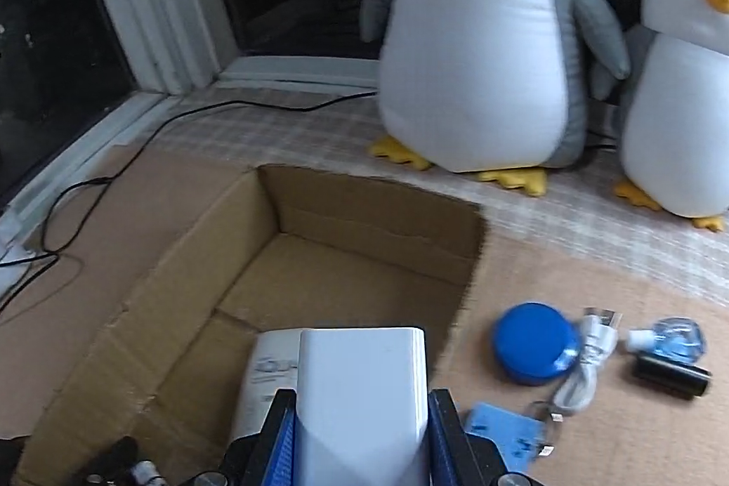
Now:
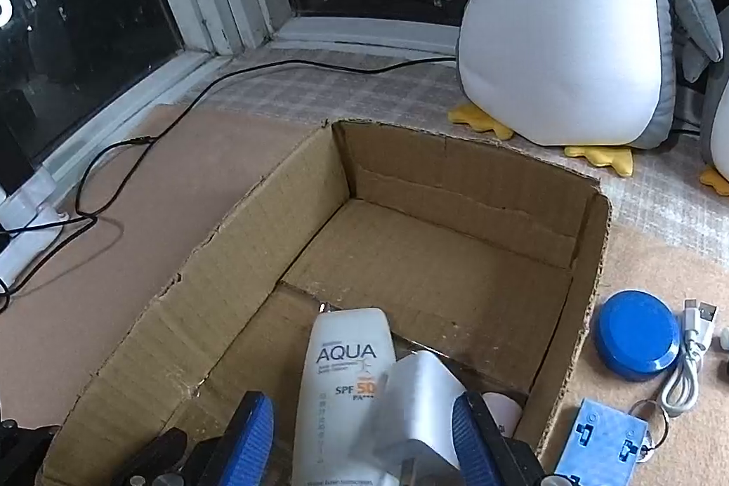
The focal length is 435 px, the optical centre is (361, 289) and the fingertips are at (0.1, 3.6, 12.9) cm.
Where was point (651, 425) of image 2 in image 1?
[547, 425]
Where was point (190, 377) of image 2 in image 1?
[140, 393]
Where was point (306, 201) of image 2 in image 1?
[236, 237]
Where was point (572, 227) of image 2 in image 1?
[467, 249]
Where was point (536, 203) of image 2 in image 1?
[435, 229]
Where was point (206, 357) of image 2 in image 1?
[153, 375]
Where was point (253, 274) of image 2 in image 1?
[190, 304]
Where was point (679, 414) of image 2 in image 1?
[575, 413]
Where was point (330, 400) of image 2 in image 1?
[254, 407]
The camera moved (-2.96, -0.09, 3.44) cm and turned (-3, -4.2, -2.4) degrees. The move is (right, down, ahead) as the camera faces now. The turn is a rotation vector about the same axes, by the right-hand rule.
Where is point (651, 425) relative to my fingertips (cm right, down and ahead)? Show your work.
Match in image 1: (547, 425)
Lens distortion: too large to triangulate
Estimated depth ≈ 17.3 cm
Right of the camera ≈ 14.4 cm
Down from the camera ≈ 6.8 cm
Offset = (right, down, depth) - fingertips = (14.4, 6.8, 17.3) - (0.1, 3.6, 12.9) = (14.3, 3.2, 4.4) cm
If I closed now, would that point be between the fingertips? no
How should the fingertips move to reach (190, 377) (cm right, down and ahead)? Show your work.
Match in image 1: (140, 393)
Lens distortion: too large to triangulate
Estimated depth ≈ 21.8 cm
Right of the camera ≈ -9.2 cm
Down from the camera ≈ 4.7 cm
Offset = (right, down, depth) - fingertips = (-9.2, 4.7, 21.8) - (0.1, 3.6, 12.9) = (-9.3, 1.1, 8.9) cm
If I closed now, would that point be between the fingertips? no
